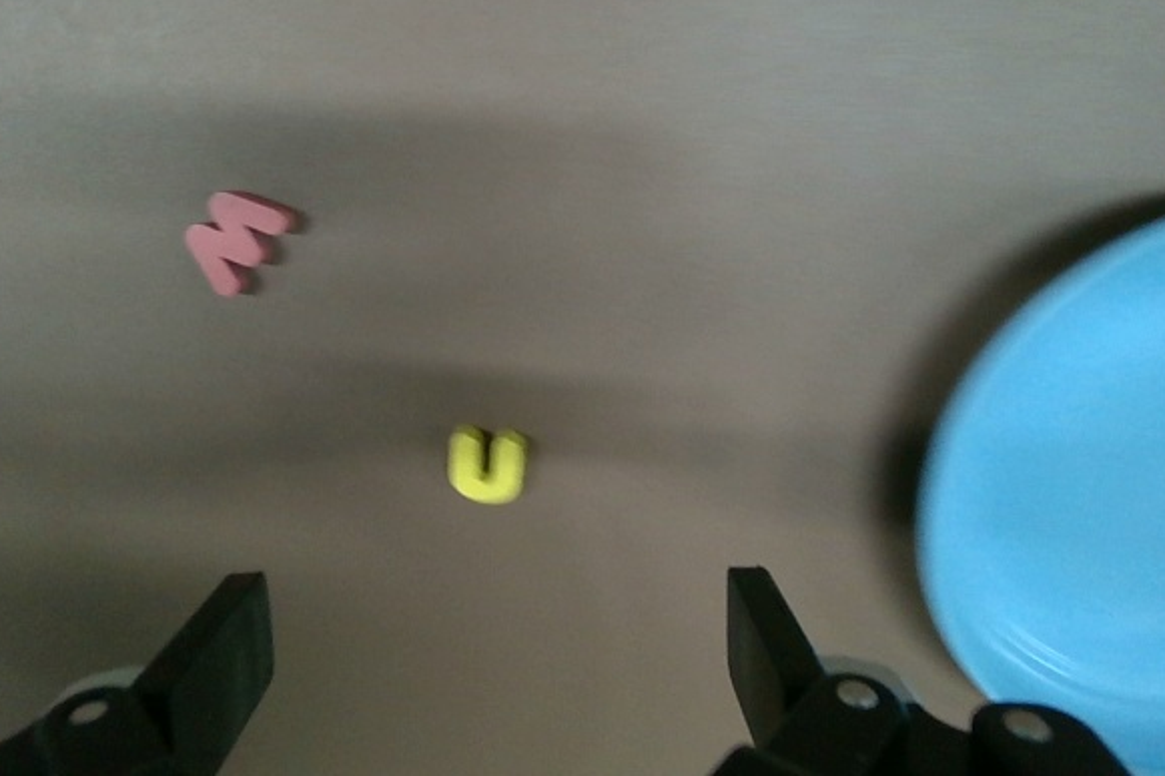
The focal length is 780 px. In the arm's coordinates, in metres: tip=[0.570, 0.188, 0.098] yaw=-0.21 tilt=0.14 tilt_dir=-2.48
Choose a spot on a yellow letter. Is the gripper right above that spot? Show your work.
Yellow letter: pixel (488, 464)
Spot straight below the gripper: (544, 407)
Gap right in the picture ≈ -0.019 m
Gap up in the picture ≈ -0.020 m
Picture right, in the arm's axes = (cos(yaw), sin(yaw)) = (cos(-0.21), sin(-0.21)) = (0.978, -0.208)
Picture up, in the arm's axes = (-sin(yaw), cos(yaw)) = (0.208, 0.978)
Move = gap right * picture right + gap up * picture up = -0.019 * (0.978, -0.208) + (-0.020) * (0.208, 0.978) = (-0.023, -0.016) m
New position = tip + move = (0.570, 0.188) + (-0.023, -0.016) = (0.547, 0.172) m
Distance to move = sqrt((-0.023)^2 + (-0.016)^2) = 0.028 m
Lined up (within 0.02 m)? 0.028 >= 0.02, so no
